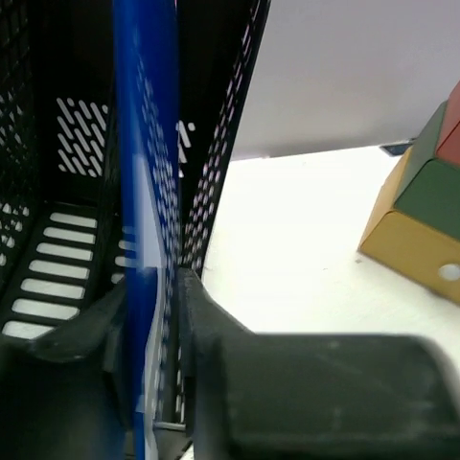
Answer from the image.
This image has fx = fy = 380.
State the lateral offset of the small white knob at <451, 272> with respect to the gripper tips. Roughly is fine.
right: 324mm
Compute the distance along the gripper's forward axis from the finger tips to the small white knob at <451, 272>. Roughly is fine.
158mm
